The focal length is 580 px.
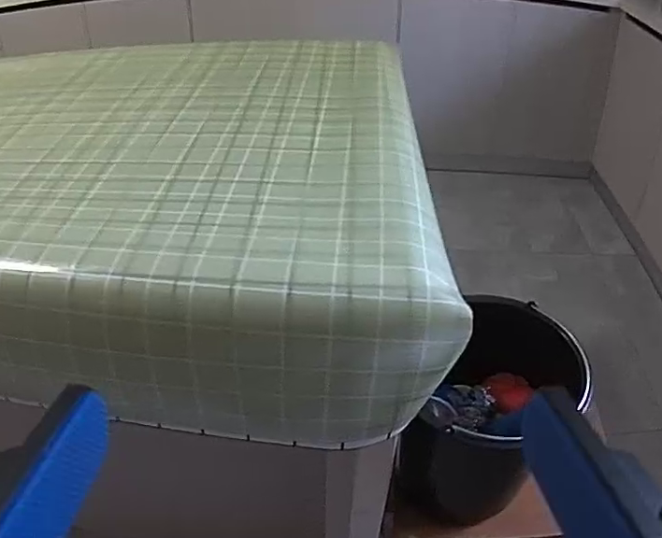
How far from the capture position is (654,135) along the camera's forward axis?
1.659 m

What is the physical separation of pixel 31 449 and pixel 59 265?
39.4cm

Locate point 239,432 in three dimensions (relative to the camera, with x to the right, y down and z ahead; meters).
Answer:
(-0.082, 0.151, 0.505)

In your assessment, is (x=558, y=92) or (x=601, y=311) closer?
(x=601, y=311)

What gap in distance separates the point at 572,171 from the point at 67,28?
2.133 metres

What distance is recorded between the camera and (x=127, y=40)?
1950mm

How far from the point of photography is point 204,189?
540 mm

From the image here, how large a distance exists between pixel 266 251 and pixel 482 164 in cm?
195.2

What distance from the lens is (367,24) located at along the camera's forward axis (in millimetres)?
1904

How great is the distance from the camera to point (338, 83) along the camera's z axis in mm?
768

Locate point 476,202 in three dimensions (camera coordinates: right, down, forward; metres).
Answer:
(0.549, -0.247, 2.097)

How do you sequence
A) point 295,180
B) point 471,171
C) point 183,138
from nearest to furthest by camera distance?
point 295,180, point 183,138, point 471,171

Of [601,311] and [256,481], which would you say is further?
[601,311]

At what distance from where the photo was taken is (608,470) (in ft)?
0.280

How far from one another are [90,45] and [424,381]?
6.717ft

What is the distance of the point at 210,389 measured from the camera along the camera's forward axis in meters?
0.460

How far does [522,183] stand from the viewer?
2219mm
